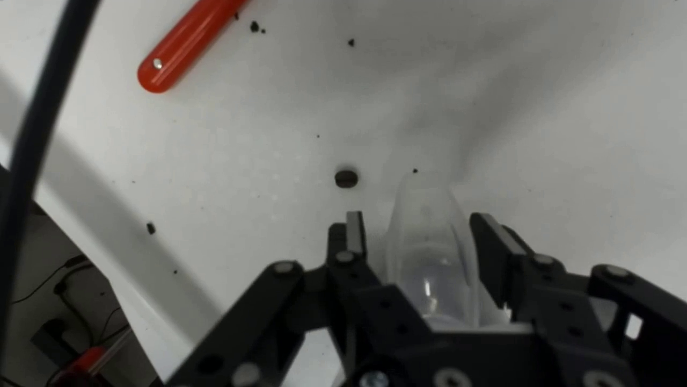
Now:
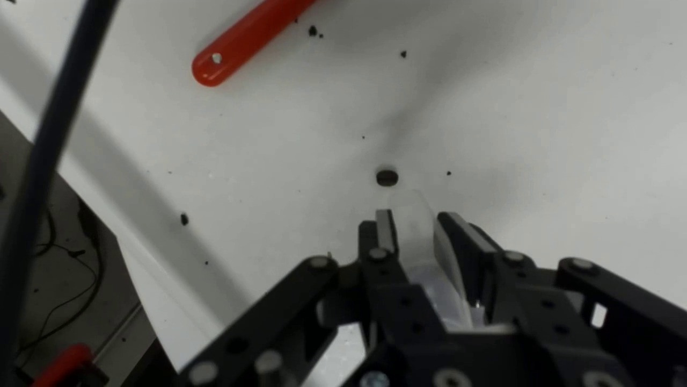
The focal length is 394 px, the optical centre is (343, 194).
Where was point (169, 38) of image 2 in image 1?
[118, 48]
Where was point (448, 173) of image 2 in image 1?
[415, 171]
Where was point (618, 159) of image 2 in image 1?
[620, 145]
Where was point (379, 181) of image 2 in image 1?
[337, 183]
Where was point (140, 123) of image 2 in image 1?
[100, 135]
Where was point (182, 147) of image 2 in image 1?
[140, 155]
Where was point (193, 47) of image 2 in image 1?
[141, 52]
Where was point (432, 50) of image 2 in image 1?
[384, 35]
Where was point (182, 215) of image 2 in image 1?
[149, 224]
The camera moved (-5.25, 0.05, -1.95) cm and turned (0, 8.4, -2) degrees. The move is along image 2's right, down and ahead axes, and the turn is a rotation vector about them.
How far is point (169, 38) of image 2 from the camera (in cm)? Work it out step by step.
Match in image 1: (118, 48)
Lens distortion: small
Without the rotation = (118, 48) rotated by (0, -8.4, 2) degrees = (40, 23)
Parallax in x = 40 - 169 = -129 px
Pixels from centre = 40 - 343 = -303 px
Depth = (focal length * move right - pixels from centre * move ahead) / parallax = (394 * (-5.25) - (-303) * (-1.95)) / (-129) = (-2068.5 - 590.85) / (-129) = -2659.35 / (-129) = 20.6 cm
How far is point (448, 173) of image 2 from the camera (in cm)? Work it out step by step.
Match in image 1: (415, 171)
Lens distortion: small
Without the rotation = (415, 171) rotated by (0, -8.4, 2) degrees = (357, 173)
Parallax in x = 357 - 448 = -91 px
Pixels from centre = 357 - 343 = 14 px
Depth = (focal length * move right - pixels from centre * move ahead) / parallax = (394 * (-5.25) - 14 * (-1.95)) / (-91) = (-2068.5 - (-27.3)) / (-91) = -2041.2 / (-91) = 22.4 cm
